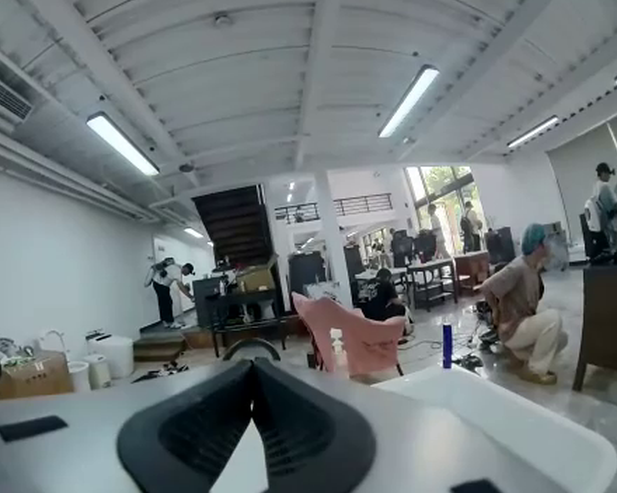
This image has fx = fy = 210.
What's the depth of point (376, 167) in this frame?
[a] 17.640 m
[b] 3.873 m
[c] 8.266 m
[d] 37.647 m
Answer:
b
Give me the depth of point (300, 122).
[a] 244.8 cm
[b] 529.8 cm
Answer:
a
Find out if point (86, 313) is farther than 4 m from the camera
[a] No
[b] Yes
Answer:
a
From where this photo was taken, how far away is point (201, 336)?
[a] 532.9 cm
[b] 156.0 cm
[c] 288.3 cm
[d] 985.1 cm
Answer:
c
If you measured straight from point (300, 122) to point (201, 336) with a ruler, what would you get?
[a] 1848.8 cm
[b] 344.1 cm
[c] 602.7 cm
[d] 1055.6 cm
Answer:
b
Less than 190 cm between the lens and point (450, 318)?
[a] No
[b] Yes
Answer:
a
